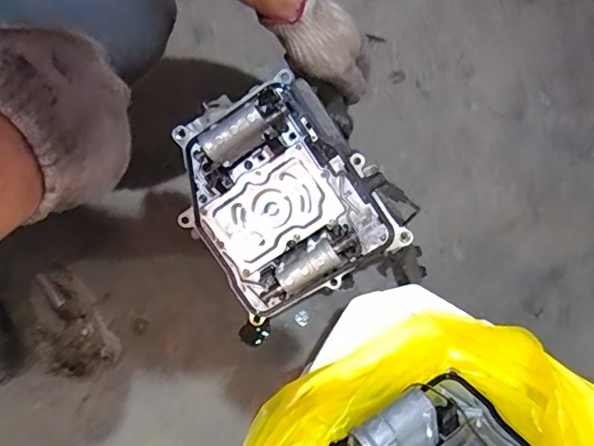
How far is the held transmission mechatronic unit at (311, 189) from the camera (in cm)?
53.0
